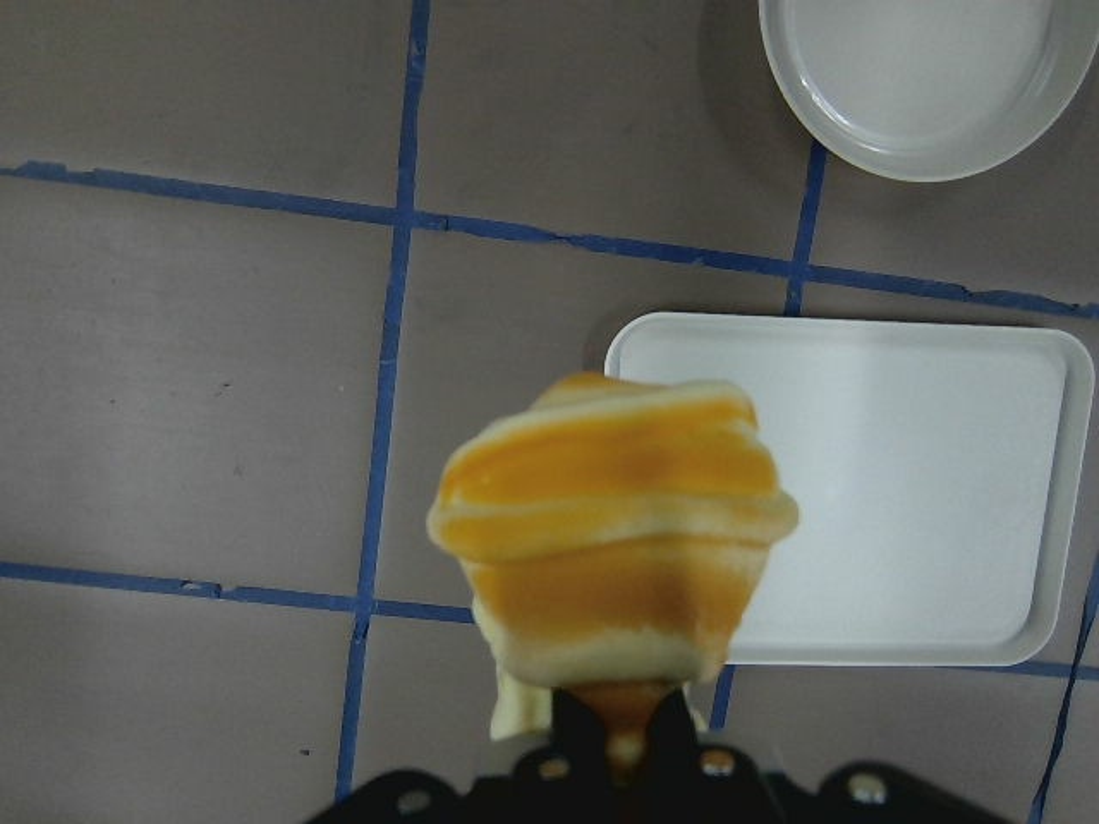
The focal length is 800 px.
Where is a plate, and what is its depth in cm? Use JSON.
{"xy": [924, 442], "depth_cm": 50.7}
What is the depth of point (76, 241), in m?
0.454
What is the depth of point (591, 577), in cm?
13.1
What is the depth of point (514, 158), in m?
0.463
